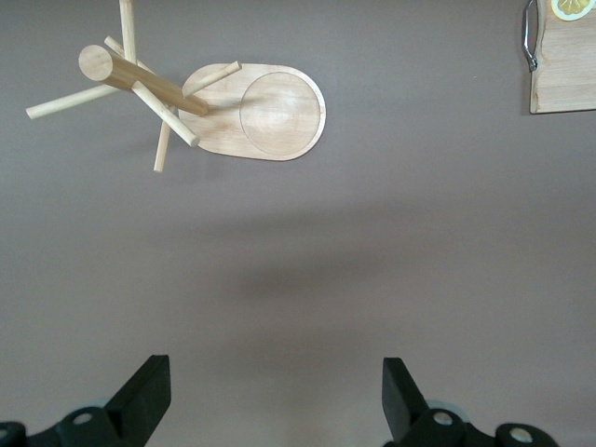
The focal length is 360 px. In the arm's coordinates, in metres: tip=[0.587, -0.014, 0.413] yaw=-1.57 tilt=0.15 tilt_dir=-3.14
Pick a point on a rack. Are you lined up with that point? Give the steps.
Rack: at (260, 111)
Spot straight below the gripper: (293, 202)
Gap right in the picture ≈ -0.046 m
Gap up in the picture ≈ 0.141 m
Picture right, in the arm's axes = (cos(yaw), sin(yaw)) = (cos(-1.57), sin(-1.57)) = (0.001, -1.000)
Picture up, in the arm's axes = (-sin(yaw), cos(yaw)) = (1.000, 0.001)
Move = gap right · picture right + gap up · picture up = -0.046 · (0.001, -1.000) + 0.141 · (1.000, 0.001) = (0.141, 0.046) m
New position = tip + move = (0.587, -0.014) + (0.141, 0.046) = (0.728, 0.032) m
Distance to move = √(0.141² + 0.046²) = 0.148 m
Lined up (within 0.02 m)? 0.148 ≥ 0.02, so no
